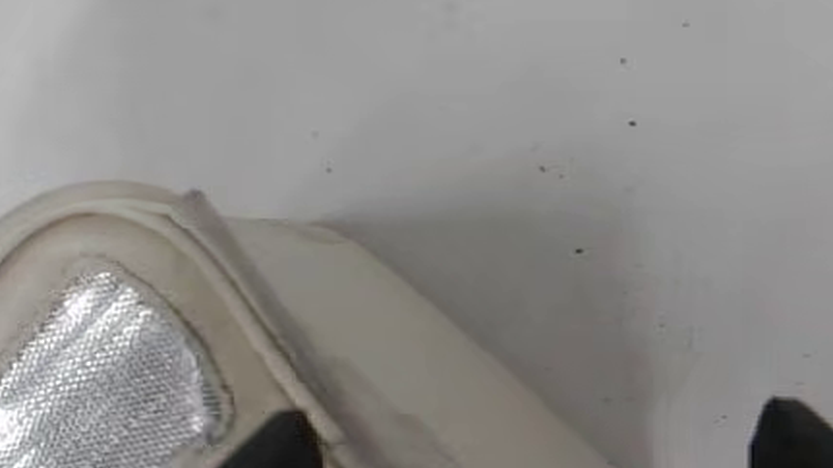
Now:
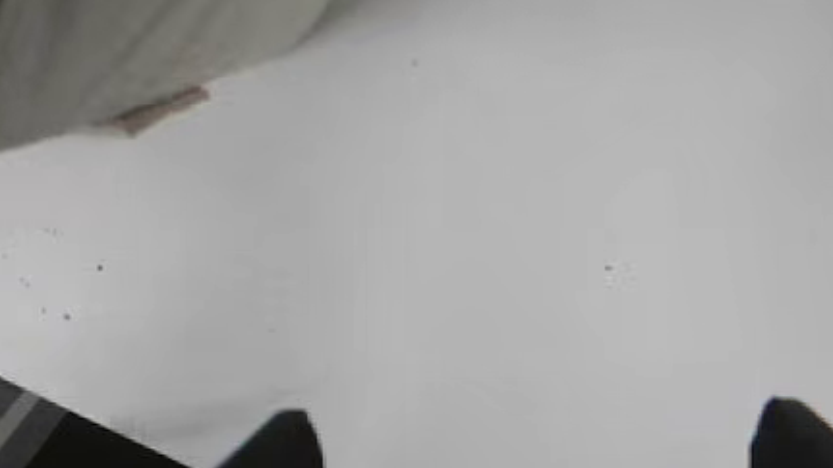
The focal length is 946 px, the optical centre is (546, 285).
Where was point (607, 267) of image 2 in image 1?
out of view
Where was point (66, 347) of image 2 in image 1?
out of view
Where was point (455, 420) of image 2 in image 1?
out of view
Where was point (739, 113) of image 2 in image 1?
out of view
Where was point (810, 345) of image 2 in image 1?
out of view
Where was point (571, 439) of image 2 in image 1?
out of view
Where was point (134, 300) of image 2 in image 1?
out of view
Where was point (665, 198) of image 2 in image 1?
out of view
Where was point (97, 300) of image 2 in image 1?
out of view
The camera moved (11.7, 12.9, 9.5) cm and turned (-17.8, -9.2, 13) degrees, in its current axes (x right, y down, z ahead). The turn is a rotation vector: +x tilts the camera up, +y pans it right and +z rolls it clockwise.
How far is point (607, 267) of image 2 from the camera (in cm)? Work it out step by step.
Same point in image 1: out of view, so can't triangulate
Depth ≈ 26.2 cm
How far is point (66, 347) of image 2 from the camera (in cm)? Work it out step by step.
Same point in image 1: out of view, so can't triangulate
Depth ≈ 31.2 cm
